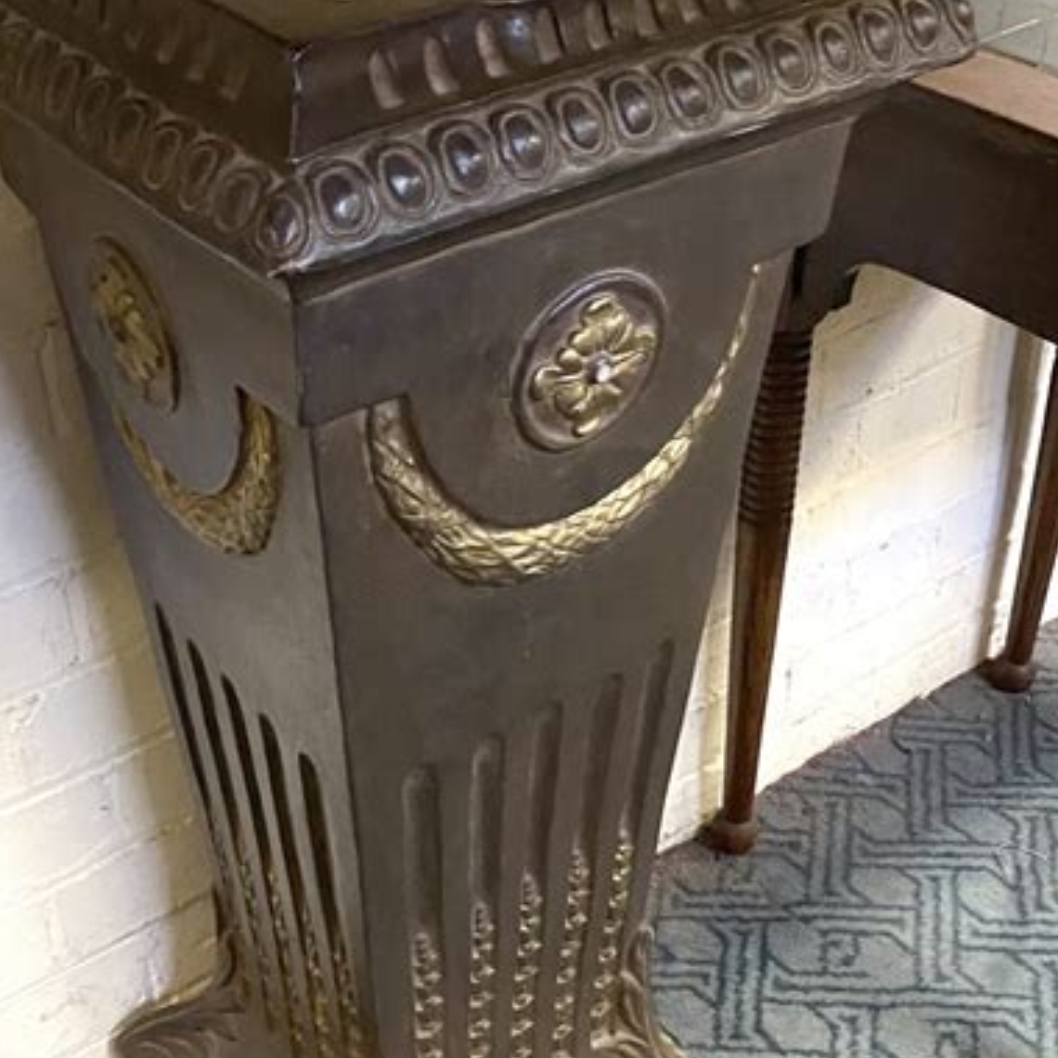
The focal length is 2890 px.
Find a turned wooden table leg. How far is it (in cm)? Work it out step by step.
Pixel: (758, 574)
Endpoints: (730, 853), (786, 335)
Apparent size = √((786 − 730)² + (853 − 335)²) = 521 px
Physical size ≈ 40.8 cm
Distance from the camera = focal length × physical size / apparent size = 2890 × 40.8 / 521 = 226.3 cm
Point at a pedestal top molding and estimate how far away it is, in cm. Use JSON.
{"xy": [407, 9], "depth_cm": 142.9}
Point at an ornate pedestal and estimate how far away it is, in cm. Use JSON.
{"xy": [427, 496], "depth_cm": 154.3}
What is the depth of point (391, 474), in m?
1.525
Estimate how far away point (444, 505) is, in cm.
155.4
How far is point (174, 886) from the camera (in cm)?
211.1
